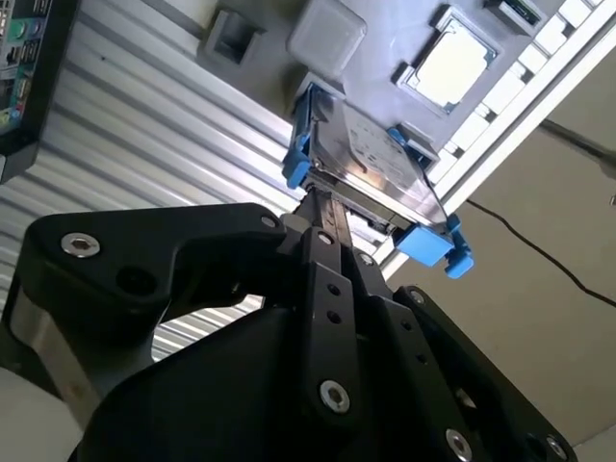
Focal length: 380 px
[request] Need depth of the point at (528, 104) from the camera. Report lengths in m.
[reply] About 0.332 meters
[request] Which one is closer to the lens, the point at (606, 234) or the point at (25, 357), in this image?
[reply] The point at (25, 357)
[request] Give me the range from the camera to the point at (189, 340). Report lengths in m.
[reply] About 0.479 meters
[request] Of the point at (401, 256) and the point at (288, 136), which one is farther from the camera?
[reply] The point at (401, 256)
[request] So how far away from us is the point at (220, 89) in this picture, in m?
[reply] About 0.322 meters
[request] What's the distance between the point at (25, 357) and the point at (220, 89), in m?
[reply] About 0.284 meters
